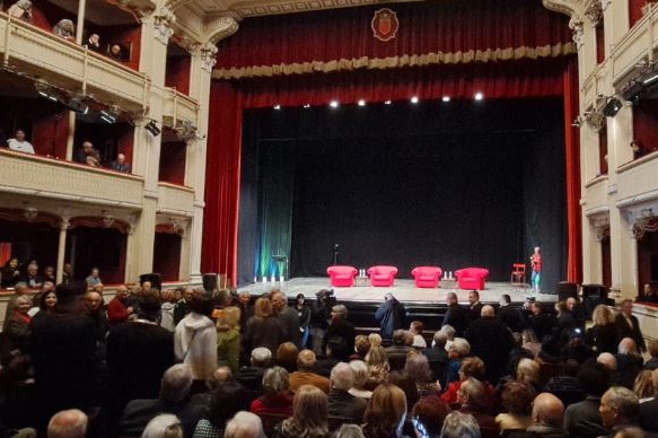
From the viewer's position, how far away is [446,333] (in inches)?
214

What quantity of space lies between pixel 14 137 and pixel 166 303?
611 cm

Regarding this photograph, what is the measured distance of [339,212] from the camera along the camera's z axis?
17533 millimetres

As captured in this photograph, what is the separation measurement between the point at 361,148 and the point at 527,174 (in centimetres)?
556

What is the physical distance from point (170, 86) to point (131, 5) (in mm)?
2506

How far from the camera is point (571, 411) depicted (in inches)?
114

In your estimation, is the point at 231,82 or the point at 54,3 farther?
the point at 231,82

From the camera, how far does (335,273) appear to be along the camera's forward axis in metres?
14.2

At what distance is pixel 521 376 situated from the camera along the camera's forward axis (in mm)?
3647

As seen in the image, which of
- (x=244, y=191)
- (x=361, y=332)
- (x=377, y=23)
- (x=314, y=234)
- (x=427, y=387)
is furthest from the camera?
(x=314, y=234)

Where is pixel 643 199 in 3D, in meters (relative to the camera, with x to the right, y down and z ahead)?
(4.85, -0.31, 7.52)

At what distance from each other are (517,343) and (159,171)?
1004 centimetres

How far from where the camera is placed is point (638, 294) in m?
8.06

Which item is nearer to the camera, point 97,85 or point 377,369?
point 377,369

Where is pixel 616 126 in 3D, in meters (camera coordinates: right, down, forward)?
(5.03, -1.61, 8.54)

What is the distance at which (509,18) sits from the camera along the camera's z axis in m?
11.3

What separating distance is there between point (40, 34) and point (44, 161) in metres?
2.30

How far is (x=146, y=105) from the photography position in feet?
37.4

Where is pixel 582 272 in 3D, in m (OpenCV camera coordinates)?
(5.20, 1.09, 10.12)

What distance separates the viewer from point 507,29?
446 inches

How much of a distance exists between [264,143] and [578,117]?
9425 mm

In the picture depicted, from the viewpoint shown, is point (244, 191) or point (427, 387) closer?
point (427, 387)

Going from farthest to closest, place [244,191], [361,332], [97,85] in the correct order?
[244,191], [97,85], [361,332]
